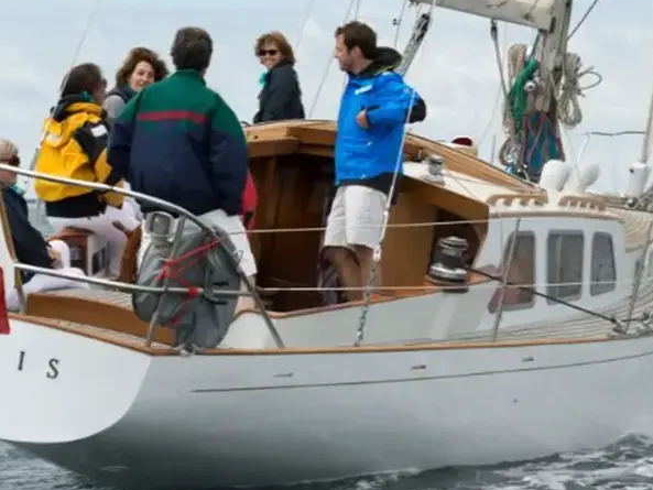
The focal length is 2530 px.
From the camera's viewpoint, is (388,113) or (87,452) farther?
(388,113)

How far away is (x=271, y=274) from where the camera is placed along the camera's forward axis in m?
14.5

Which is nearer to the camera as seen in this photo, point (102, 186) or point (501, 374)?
point (102, 186)

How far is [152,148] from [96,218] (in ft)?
10.3

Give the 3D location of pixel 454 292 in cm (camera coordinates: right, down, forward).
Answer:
(63, 24, 1254)

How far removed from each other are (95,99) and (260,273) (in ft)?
5.19

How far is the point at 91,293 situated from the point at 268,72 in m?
3.81

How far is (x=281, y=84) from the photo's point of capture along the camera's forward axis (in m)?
15.5

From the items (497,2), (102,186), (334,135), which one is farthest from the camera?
(497,2)

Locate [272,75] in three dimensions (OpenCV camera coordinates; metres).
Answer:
(-0.33, -1.03, 15.41)

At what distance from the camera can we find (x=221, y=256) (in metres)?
10.0

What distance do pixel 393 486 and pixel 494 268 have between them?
1.59 metres

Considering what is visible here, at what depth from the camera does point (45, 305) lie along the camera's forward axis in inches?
450

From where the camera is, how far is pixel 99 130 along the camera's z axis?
13193 millimetres

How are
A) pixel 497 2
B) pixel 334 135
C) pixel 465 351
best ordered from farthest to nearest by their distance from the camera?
pixel 497 2, pixel 334 135, pixel 465 351

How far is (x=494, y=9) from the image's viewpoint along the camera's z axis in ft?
59.5

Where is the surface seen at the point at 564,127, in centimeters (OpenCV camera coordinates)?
(184, -91, 1953)

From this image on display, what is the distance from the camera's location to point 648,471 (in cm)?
1339

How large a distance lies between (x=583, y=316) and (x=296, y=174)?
1947 millimetres

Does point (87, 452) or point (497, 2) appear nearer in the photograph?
point (87, 452)

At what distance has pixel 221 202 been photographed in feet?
35.5

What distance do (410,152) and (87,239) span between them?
2219 millimetres

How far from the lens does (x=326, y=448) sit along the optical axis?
11.3 metres
